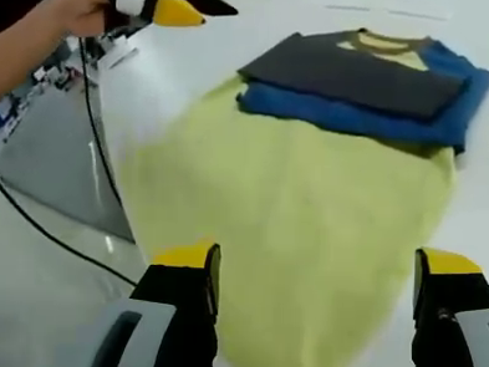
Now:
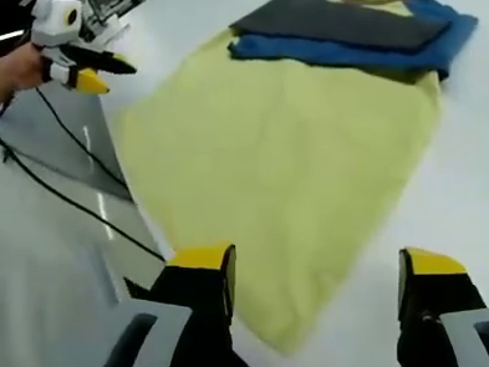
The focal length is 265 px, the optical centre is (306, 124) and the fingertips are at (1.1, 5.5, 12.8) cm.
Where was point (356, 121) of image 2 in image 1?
[368, 201]
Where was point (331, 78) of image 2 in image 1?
[343, 148]
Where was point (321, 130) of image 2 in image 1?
[333, 209]
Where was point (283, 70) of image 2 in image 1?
[293, 132]
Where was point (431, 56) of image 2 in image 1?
[447, 127]
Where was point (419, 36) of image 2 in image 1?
[435, 100]
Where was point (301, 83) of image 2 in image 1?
[312, 151]
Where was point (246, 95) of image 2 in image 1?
[256, 159]
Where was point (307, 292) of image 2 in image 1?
[318, 364]
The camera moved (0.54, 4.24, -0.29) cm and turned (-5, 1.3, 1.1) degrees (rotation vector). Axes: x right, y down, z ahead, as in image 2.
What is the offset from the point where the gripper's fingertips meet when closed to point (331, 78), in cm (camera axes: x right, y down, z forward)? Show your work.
Same point in image 1: (343, 148)
Lens distortion: small
Without the rotation = (343, 148) rotated by (5, -1.3, -1.1) degrees = (337, 124)
Parallax in y = 124 − 78 = 46 px
Pixels from centre = 124 − 124 = 0 px
Depth = (focal length × move down − pixels from centre × move ahead) ÷ parallax = (265 × 4.24 − 0 × (-0.29)) ÷ 46 = (1123.6 − 0) ÷ 46 = 1123.6 ÷ 46 = 24.4 cm
Right of the camera = (x − centre x) × depth ÷ focal length = (331 − 306) × 24.4 ÷ 265 = 2.3 cm
Down from the camera = (y − centre y) × depth ÷ focal length = (78 − 124) × 24.4 ÷ 265 = -4.2 cm
Offset = (right, down, depth) − fingertips = (2.3, -4.2, 24.4) − (1.1, 5.5, 12.8) = (1.2, -9.7, 11.6) cm
Between the fingers? no
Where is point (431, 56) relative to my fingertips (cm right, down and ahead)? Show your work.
Same point in image 1: (447, 127)
Lens distortion: too large to triangulate
Depth ≈ 21.0 cm
Right of the camera ≈ 11.0 cm
Down from the camera ≈ -6.0 cm
Offset = (right, down, depth) − fingertips = (11.0, -6.0, 21.0) − (1.1, 5.5, 12.8) = (9.9, -11.5, 8.2) cm
Between the fingers? no
